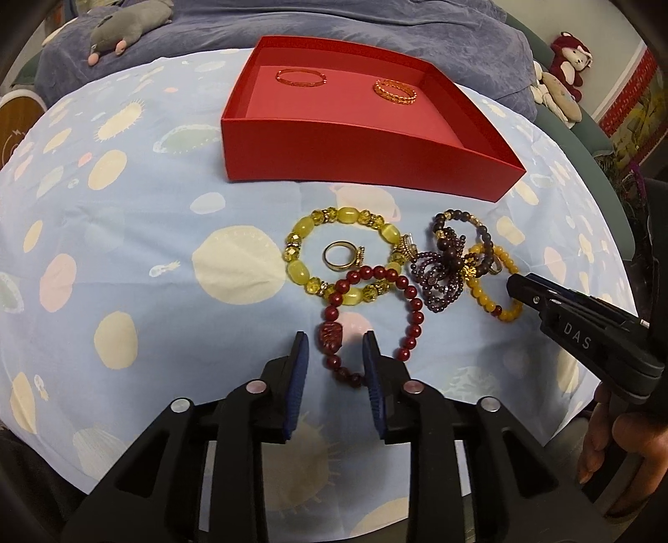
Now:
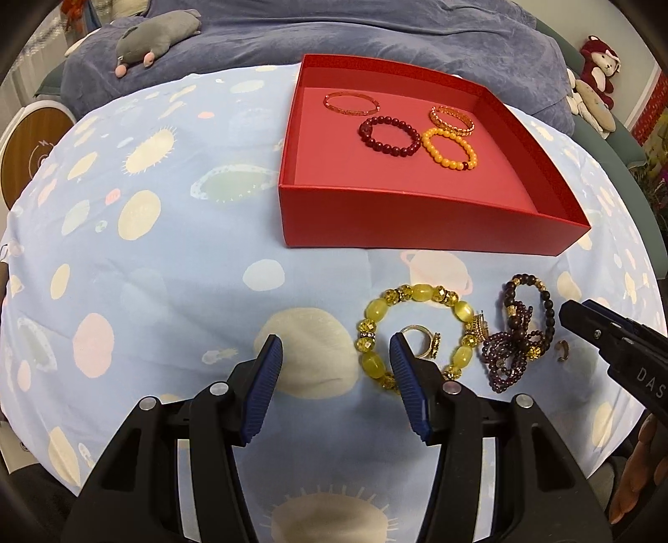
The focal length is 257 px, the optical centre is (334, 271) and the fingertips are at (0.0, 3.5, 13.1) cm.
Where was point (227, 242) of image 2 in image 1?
[180, 181]
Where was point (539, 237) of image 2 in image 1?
[471, 178]
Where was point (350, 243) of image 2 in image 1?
[285, 176]
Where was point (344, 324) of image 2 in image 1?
[273, 239]
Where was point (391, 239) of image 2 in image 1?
[323, 173]
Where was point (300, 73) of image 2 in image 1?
[255, 50]
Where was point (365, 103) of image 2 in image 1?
[313, 77]
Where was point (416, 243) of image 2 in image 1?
[347, 177]
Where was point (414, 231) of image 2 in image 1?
[344, 165]
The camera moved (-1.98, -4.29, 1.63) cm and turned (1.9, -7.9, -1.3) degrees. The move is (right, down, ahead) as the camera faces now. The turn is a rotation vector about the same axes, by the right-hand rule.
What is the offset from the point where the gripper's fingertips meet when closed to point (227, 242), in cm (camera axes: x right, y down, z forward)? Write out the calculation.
Match in image 1: (180, 181)
Lens distortion: too large to triangulate
Depth ≈ 15.1 cm
Right of the camera ≈ -6.7 cm
Down from the camera ≈ -1.8 cm
From the fingertips = (right, down, depth) - fingertips = (-6.7, -1.8, 15.1) - (0.0, 3.5, 13.1) = (-6.7, -5.3, 2.0) cm
If I closed now, would that point be between the fingertips? no
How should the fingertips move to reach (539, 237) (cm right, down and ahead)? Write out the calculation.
Match in image 1: (471, 178)
Lens distortion: too large to triangulate
Depth ≈ 14.4 cm
Right of the camera ≈ 15.1 cm
Down from the camera ≈ -2.5 cm
From the fingertips = (right, down, depth) - fingertips = (15.1, -2.5, 14.4) - (0.0, 3.5, 13.1) = (15.1, -6.0, 1.3) cm
If I closed now, would that point be between the fingertips? no
